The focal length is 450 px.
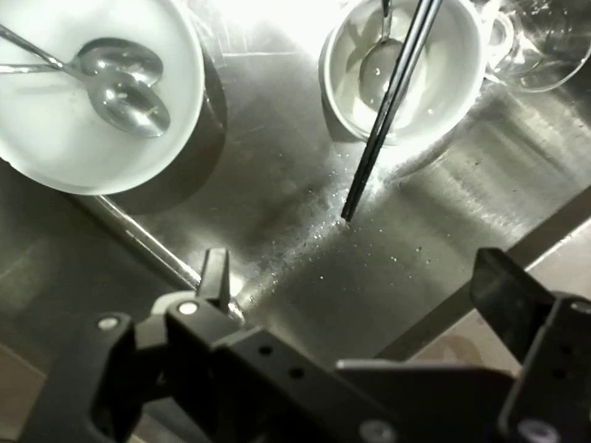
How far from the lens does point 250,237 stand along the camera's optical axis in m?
0.418

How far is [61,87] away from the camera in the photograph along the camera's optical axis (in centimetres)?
31.9

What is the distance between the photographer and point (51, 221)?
0.335 meters

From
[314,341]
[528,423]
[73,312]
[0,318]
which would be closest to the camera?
[528,423]

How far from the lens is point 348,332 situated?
1.458 feet

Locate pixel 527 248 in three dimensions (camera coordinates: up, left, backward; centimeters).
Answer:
(-1.5, -12.6, -25.3)

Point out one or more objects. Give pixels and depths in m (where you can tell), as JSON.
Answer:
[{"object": "clear glass", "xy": [556, 37]}, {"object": "white bowl", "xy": [45, 130], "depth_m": 0.324}, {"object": "white mug", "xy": [445, 80], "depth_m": 0.349}, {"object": "sink", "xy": [279, 154], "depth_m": 0.400}]

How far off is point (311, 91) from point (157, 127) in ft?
0.435

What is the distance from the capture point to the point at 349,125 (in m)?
0.318

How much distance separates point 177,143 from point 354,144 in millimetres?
159

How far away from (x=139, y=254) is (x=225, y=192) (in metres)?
0.094

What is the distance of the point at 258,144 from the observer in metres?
0.395

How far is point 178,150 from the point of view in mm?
320

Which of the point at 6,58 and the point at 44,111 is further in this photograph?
the point at 44,111

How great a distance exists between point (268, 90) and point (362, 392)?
0.336 m

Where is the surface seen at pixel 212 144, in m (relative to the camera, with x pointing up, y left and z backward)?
(0.068, 0.072, -0.391)

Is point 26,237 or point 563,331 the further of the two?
point 26,237

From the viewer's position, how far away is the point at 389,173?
1.333 ft
